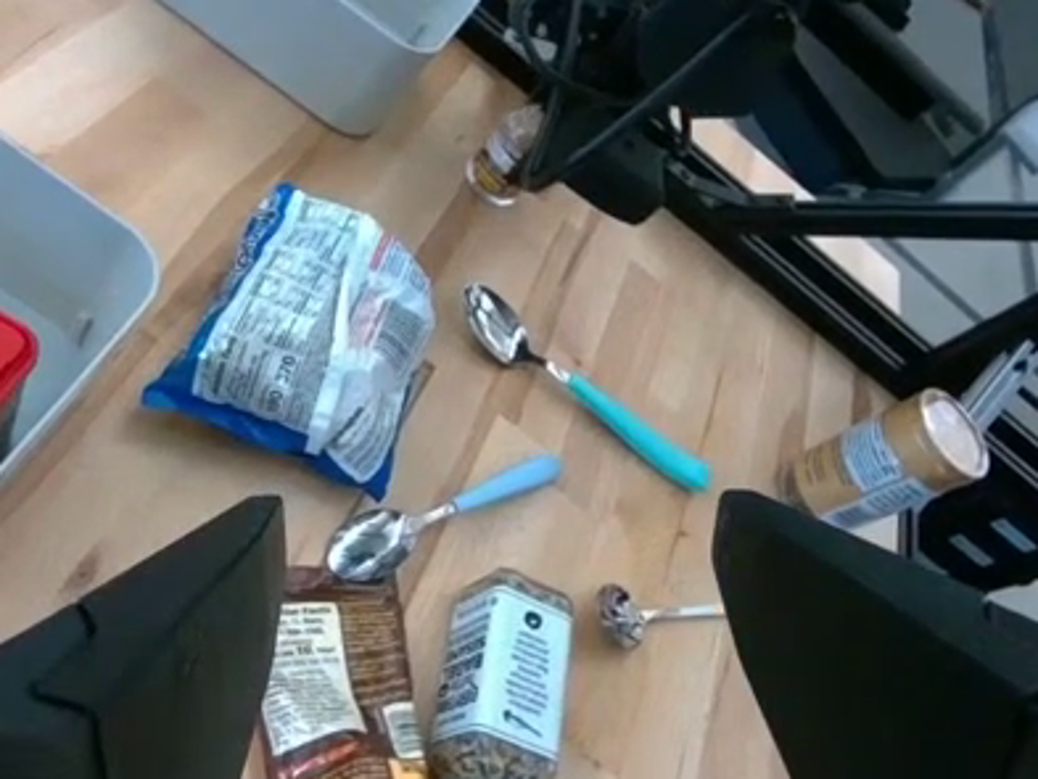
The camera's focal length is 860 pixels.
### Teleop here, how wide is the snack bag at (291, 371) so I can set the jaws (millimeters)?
96

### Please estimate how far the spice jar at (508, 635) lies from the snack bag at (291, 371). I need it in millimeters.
147

